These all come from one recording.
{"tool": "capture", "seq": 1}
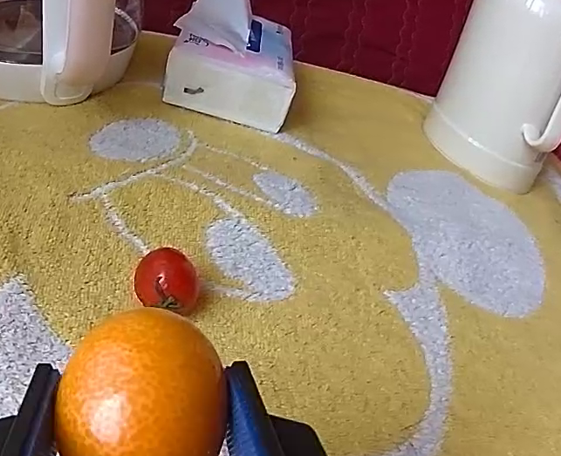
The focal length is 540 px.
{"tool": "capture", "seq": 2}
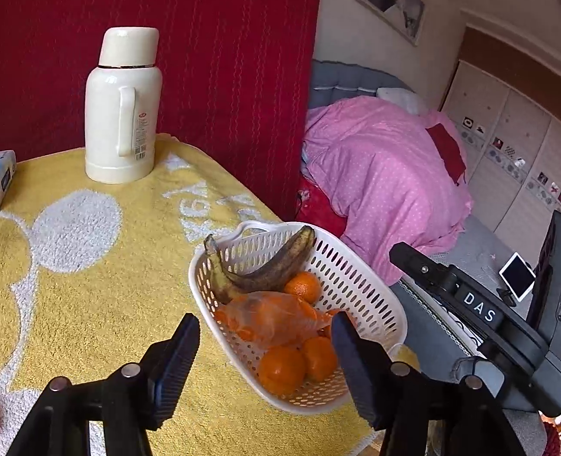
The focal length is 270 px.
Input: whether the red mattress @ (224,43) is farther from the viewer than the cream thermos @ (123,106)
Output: yes
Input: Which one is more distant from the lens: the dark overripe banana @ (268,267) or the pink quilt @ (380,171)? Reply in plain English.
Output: The pink quilt is more distant.
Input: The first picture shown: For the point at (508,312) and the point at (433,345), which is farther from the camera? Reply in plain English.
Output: The point at (508,312) is deeper.
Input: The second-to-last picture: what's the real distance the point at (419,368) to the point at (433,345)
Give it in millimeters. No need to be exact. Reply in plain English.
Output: My estimate is 22 millimetres.
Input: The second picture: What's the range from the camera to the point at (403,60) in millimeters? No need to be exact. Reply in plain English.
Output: Somewhere near 1912 millimetres.
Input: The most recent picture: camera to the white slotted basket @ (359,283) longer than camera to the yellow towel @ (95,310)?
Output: yes
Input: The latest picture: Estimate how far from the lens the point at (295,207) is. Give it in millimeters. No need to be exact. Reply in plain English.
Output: Roughly 1419 millimetres.
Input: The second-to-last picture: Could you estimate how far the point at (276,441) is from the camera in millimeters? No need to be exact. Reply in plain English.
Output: Roughly 93 millimetres from the viewpoint.
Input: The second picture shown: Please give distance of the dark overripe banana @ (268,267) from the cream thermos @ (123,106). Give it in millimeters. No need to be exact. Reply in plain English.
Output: That's roughly 270 millimetres.
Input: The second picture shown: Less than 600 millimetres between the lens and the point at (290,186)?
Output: no
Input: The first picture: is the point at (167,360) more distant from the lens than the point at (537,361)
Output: no
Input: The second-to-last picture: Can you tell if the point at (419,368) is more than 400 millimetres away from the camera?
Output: no
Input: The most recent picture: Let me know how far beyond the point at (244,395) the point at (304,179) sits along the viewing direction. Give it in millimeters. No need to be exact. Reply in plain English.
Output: Something like 1217 millimetres.
